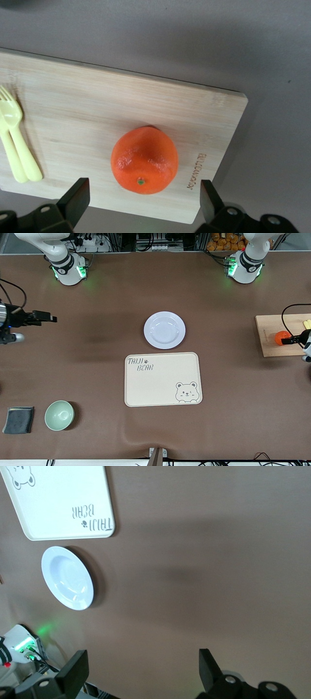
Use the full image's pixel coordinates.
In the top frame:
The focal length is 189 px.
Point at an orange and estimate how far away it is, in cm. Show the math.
Position in the image: (144, 160)
Edge pixels: (120, 185), (169, 137)
Apparent span = sqrt((169 - 120)^2 + (185 - 137)^2) = 69 px
Physical span: about 7.4 cm
Distance from the camera = focal length * physical span / apparent span = 189 * 7.4 / 69 = 20.3 cm
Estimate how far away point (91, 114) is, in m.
0.224
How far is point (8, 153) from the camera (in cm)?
25.7
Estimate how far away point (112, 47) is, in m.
0.198
